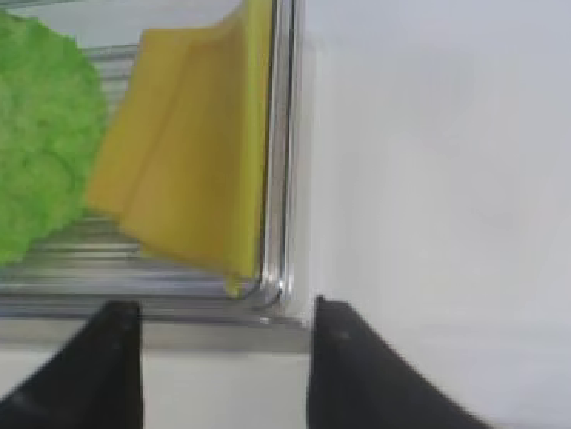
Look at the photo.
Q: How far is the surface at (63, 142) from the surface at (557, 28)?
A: 20.4 centimeters
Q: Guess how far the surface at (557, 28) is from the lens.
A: 30.2 centimeters
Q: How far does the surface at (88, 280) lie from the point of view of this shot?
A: 31.5 centimeters
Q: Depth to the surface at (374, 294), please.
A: 29.2 centimeters
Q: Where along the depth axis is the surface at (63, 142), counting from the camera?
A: 31.2 centimeters
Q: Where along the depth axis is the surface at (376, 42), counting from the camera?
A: 32.0 centimeters
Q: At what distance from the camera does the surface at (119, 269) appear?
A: 30.9 centimeters
